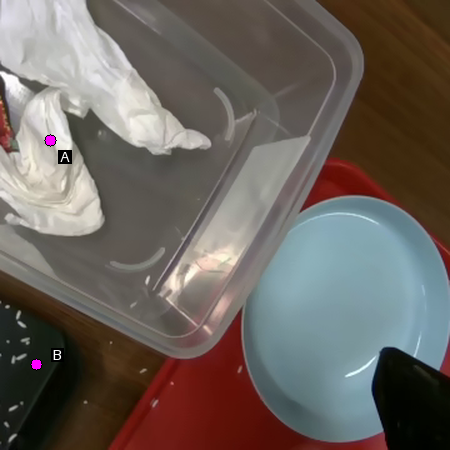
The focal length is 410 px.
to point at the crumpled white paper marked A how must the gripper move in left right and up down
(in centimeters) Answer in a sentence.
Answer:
The lateral and vertical move bringing the gripper in line with the crumpled white paper marked A is 7.8 centimetres left and 1.1 centimetres up.
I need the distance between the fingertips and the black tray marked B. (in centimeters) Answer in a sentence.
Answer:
From the fingertips, the distance to the black tray marked B comes to 20.0 centimetres.
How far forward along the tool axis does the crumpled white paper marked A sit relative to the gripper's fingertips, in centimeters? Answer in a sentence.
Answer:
The axial distance from the jaws to the crumpled white paper marked A is 17.1 centimetres.
